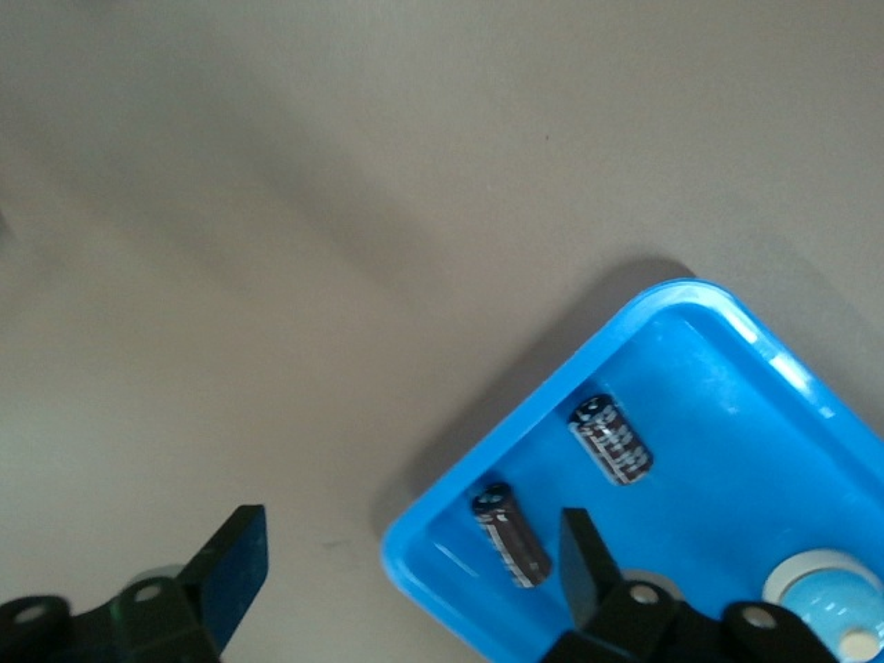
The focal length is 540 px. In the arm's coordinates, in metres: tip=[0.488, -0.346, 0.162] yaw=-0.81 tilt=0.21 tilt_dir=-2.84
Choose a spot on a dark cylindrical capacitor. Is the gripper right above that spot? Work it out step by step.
Dark cylindrical capacitor: pixel (499, 514)
Where the gripper would land: (455, 364)
Error right in the picture ≈ 0.028 m
Error up in the picture ≈ -0.084 m
Picture right, in the arm's axes = (cos(yaw), sin(yaw)) = (cos(-0.81), sin(-0.81)) = (0.689, -0.724)
Picture up, in the arm's axes = (-sin(yaw), cos(yaw)) = (0.724, 0.689)
Move = error right * picture right + error up * picture up = 0.028 * (0.689, -0.724) + (-0.084) * (0.724, 0.689) = (-0.042, -0.078) m
Goal = tip + move = (0.488, -0.346) + (-0.042, -0.078) = (0.446, -0.424) m
Distance to move = sqrt((-0.042)^2 + (-0.078)^2) = 0.089 m
Lined up (within 0.02 m)? 0.089 >= 0.02, so no
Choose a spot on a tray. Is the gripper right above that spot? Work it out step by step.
Tray: pixel (765, 475)
Where the gripper would land: (455, 364)
Error right in the picture ≈ 0.188 m
Error up in the picture ≈ -0.068 m
Picture right, in the arm's axes = (cos(yaw), sin(yaw)) = (cos(-0.81), sin(-0.81)) = (0.689, -0.724)
Picture up, in the arm's axes = (-sin(yaw), cos(yaw)) = (0.724, 0.689)
Move = error right * picture right + error up * picture up = 0.188 * (0.689, -0.724) + (-0.068) * (0.724, 0.689) = (0.080, -0.183) m
Goal = tip + move = (0.488, -0.346) + (0.080, -0.183) = (0.568, -0.529) m
Distance to move = sqrt(0.080^2 + (-0.183)^2) = 0.200 m
Lined up (within 0.02 m)? 0.200 >= 0.02, so no
